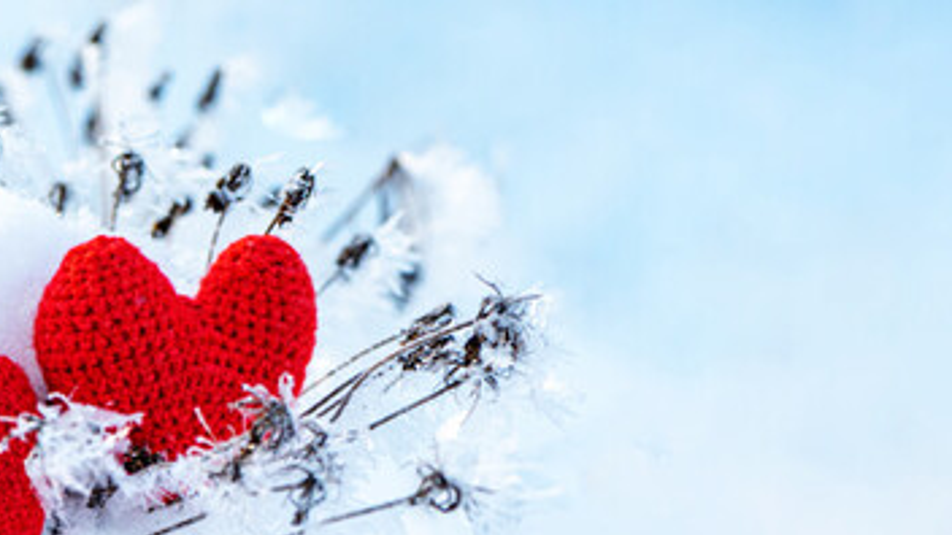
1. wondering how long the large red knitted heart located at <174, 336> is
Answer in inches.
1.7
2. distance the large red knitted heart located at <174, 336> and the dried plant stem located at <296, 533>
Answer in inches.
1.6
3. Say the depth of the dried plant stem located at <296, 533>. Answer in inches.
11.2
